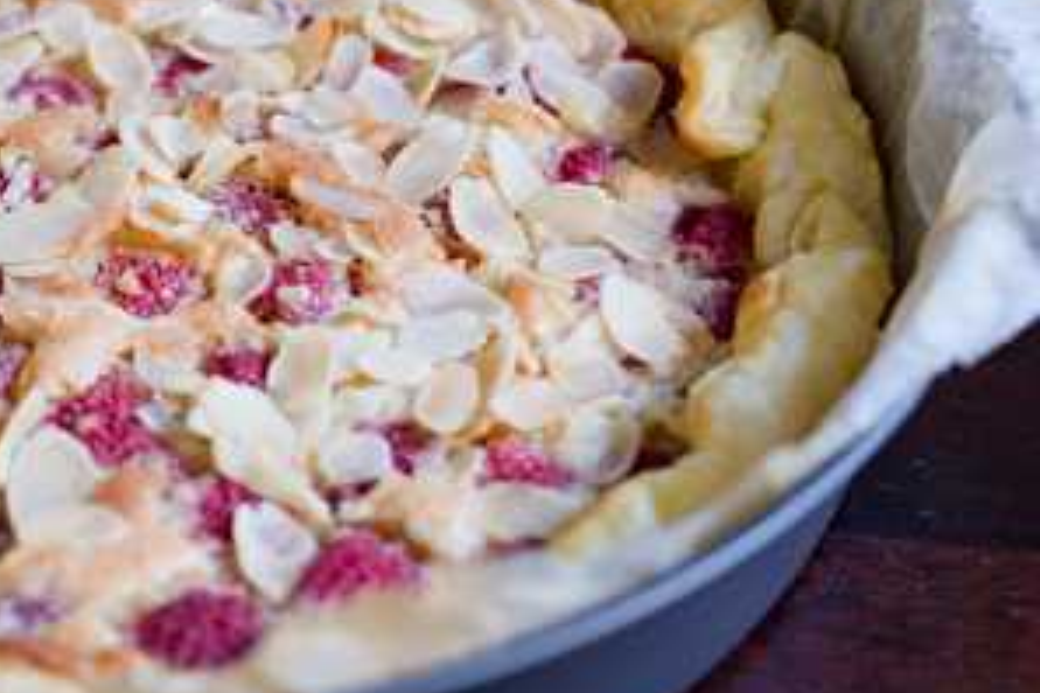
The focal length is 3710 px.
If you stretched a string from the raspberry at [201, 628] straight to the almond flake at [29, 232], how long would it be?
(A) 5cm (B) 16cm (C) 29cm (D) 9cm
D
Where along the depth axis is pixel [814, 243], counting from the camera?
(A) 58cm (B) 27cm
A
Estimate how far pixel [295, 442] lies from pixel [814, 243] in the physical scene.
(A) 9cm (B) 17cm (C) 30cm
A
